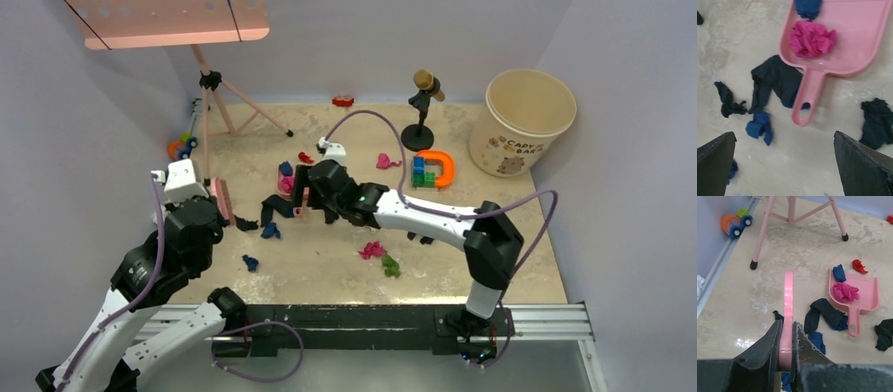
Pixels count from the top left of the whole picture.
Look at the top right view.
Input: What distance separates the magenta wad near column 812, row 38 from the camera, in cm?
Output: 26.6 centimetres
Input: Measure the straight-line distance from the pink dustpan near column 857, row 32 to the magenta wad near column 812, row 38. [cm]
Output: 6.5 centimetres
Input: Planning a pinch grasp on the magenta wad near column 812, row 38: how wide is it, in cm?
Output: 4.7 centimetres
